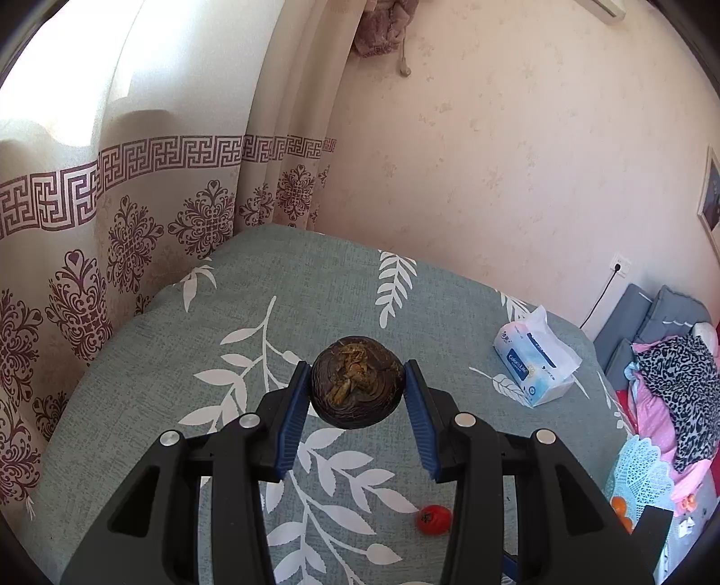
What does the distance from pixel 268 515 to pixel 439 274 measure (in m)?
0.429

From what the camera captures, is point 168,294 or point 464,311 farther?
point 464,311

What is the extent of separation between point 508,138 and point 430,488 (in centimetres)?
111.1

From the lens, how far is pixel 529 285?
43.48 inches

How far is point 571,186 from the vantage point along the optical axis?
84.2cm

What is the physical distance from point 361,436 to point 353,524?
0.084 meters

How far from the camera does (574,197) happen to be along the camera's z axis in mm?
862

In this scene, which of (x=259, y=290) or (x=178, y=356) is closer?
(x=178, y=356)

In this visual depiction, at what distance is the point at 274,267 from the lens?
1.254ft

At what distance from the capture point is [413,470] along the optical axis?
8.23 inches

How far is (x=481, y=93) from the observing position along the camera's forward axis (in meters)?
0.739

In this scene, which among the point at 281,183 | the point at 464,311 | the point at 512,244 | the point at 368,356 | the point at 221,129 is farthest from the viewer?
the point at 512,244

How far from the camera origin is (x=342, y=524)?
0.518 feet

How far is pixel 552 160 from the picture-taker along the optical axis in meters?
0.812

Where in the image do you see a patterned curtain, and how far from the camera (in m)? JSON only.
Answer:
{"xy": [135, 216], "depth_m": 0.276}

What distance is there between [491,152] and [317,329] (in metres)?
0.967

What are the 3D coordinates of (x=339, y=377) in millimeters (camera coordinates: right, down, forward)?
(-7, 31, 105)

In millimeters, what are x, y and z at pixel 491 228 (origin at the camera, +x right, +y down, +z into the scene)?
(549, -279, 1010)
